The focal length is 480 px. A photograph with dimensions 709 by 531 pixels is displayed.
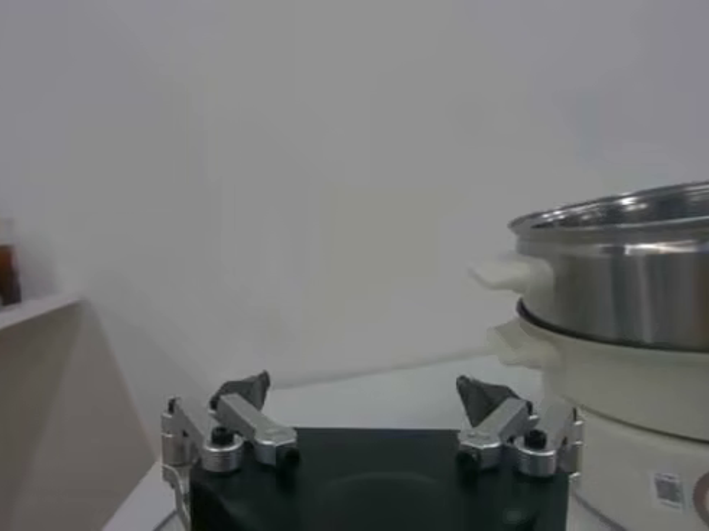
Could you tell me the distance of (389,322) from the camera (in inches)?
28.78

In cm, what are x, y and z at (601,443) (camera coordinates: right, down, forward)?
(17.3, 12.5, 33.3)

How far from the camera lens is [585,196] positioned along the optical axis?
27.09 inches

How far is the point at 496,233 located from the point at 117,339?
61.4 centimetres

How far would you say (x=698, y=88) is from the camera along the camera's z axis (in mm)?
652

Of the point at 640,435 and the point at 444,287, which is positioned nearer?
the point at 640,435

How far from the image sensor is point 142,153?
27.48 inches

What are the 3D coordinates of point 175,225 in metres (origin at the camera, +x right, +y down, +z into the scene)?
(-0.272, -0.060, 0.716)

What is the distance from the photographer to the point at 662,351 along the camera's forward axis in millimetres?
280

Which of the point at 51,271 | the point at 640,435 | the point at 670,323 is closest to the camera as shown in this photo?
the point at 670,323

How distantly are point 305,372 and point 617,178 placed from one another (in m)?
0.54

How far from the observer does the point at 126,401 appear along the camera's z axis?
2.539 feet

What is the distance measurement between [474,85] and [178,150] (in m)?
0.44

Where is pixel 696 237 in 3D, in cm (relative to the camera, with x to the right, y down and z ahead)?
(18.9, -1.6, 26.3)

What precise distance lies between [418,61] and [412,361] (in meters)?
0.44

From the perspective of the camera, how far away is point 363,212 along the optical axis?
70.3 centimetres

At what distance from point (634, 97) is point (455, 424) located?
1.681ft

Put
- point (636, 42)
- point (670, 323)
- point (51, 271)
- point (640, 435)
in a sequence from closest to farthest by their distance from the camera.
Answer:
point (670, 323)
point (640, 435)
point (636, 42)
point (51, 271)

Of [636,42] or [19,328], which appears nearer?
[636,42]

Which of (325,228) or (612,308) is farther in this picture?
(325,228)

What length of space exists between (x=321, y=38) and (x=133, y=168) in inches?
13.16

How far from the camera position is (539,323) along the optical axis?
1.199 ft

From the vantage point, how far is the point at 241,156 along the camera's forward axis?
27.34 inches
